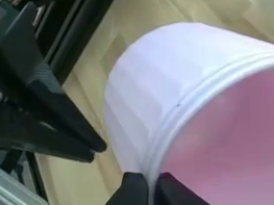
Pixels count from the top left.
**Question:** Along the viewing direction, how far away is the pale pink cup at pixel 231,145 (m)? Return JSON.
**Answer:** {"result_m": 0.161}

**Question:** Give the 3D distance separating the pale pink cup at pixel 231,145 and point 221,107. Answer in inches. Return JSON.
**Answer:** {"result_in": 0.7}

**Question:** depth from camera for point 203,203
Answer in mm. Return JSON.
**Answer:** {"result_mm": 81}

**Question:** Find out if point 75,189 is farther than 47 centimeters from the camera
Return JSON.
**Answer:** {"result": false}

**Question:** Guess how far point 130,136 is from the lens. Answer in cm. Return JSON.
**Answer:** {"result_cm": 11.8}

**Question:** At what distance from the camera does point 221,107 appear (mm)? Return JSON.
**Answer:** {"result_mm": 161}

